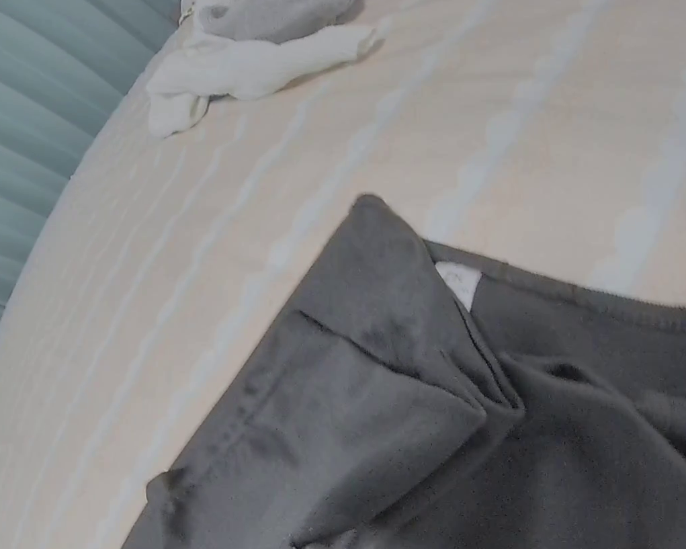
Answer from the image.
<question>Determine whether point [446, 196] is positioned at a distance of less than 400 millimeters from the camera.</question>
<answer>Yep</answer>
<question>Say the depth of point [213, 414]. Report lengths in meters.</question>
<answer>0.172</answer>
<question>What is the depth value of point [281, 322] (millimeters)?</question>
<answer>175</answer>
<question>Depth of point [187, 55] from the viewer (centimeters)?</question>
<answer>34.9</answer>
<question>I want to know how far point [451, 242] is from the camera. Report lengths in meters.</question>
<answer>0.160</answer>
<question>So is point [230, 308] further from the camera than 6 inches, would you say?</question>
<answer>Yep</answer>
